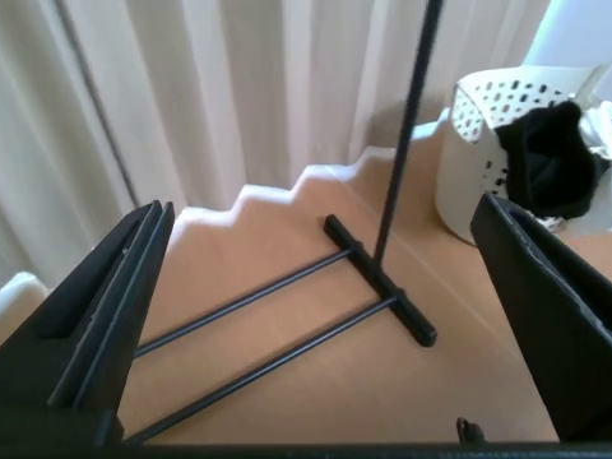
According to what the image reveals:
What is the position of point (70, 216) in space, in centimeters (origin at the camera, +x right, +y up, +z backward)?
(-51.2, 3.0, -88.2)

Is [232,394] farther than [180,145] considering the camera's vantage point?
No

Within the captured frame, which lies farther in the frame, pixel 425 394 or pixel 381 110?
pixel 381 110

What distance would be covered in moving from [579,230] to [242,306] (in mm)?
772

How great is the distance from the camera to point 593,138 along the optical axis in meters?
0.812

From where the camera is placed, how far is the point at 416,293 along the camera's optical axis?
968mm

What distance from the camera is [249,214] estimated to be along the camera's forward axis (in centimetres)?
113.2

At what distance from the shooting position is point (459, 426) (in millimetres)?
767

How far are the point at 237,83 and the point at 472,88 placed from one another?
1.906 ft

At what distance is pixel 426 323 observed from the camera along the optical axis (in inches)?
34.70

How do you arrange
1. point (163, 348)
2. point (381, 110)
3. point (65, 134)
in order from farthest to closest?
point (381, 110)
point (163, 348)
point (65, 134)

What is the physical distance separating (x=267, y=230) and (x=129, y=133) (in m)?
0.425

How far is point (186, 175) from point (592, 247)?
1.033 metres

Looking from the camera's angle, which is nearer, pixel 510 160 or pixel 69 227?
pixel 510 160

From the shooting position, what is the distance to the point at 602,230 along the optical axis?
0.867 m

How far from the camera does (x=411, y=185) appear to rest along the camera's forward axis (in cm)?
122.4

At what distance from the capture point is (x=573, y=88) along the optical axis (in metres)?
1.028

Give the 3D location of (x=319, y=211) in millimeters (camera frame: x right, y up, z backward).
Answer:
(35, 52, -1147)

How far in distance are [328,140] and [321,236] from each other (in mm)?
290

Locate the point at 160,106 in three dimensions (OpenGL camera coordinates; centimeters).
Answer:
(-30.4, 25.7, -85.2)

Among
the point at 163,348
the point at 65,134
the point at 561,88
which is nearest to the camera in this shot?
the point at 65,134

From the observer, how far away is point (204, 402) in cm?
77.1

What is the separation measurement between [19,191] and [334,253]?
27.07 inches
